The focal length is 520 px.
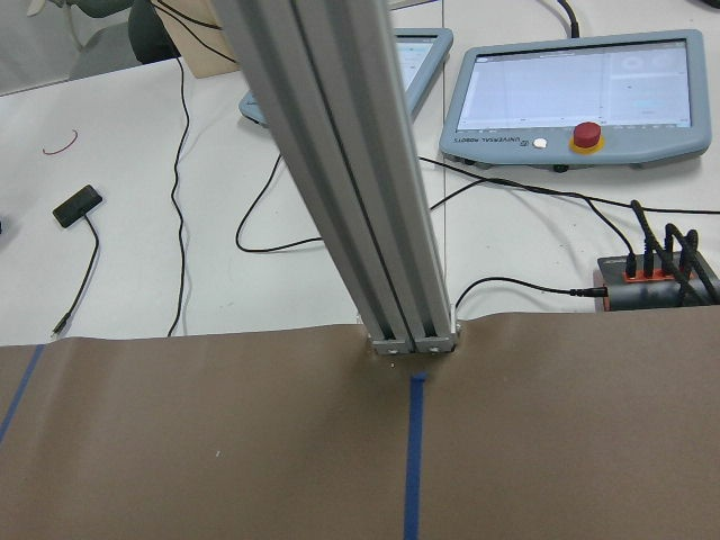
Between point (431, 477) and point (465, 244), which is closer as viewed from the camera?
point (431, 477)

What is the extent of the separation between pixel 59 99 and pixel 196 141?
0.441m

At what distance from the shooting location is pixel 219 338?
19.11 inches

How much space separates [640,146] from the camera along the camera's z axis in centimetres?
56.8

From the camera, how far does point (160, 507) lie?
40.9 cm

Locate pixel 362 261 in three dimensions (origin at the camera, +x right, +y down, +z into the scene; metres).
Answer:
(0.002, -0.004, 0.326)

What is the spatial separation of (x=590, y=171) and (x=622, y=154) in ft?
0.150

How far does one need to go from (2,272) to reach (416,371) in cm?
71.8

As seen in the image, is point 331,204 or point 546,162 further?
point 546,162

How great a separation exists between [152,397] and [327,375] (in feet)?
0.549

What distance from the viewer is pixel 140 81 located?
3.383 ft

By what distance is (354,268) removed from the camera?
0.333 meters

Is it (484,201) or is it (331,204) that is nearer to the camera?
(331,204)

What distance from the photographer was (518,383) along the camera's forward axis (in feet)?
1.272

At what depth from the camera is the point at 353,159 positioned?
0.256 m

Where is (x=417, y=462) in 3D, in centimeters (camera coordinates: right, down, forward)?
(4.2, 14.1, 37.5)

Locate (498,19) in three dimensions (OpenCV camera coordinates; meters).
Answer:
(0.222, -0.398, 0.829)

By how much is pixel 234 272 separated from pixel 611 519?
1.635 ft

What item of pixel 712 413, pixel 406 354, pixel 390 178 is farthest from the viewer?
pixel 406 354

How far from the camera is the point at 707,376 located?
356 mm

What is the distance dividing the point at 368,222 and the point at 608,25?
2.172 ft

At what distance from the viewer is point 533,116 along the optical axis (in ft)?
2.112

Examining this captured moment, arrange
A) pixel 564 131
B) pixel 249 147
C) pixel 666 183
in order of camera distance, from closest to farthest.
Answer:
pixel 666 183 < pixel 564 131 < pixel 249 147
